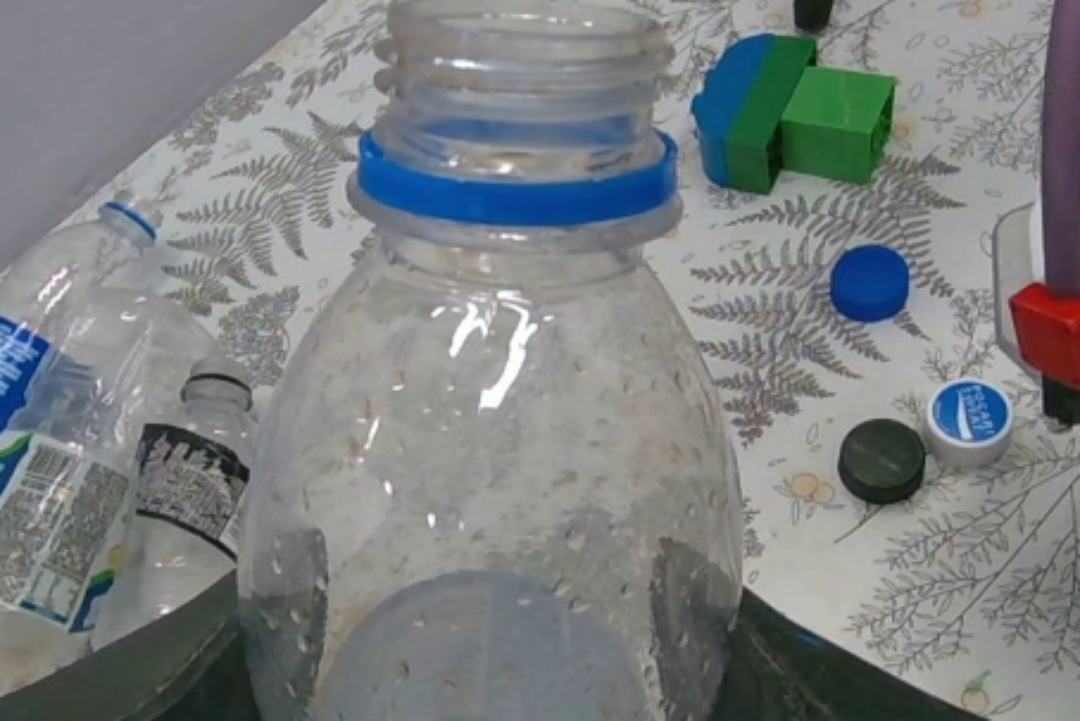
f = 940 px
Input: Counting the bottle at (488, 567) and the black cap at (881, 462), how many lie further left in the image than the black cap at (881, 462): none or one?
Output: one
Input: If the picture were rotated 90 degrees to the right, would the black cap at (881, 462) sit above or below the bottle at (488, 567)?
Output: below
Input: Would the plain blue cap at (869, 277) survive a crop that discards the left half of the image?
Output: yes
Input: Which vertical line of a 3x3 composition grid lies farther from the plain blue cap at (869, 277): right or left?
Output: left
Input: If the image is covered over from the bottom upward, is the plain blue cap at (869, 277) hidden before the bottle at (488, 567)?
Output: no
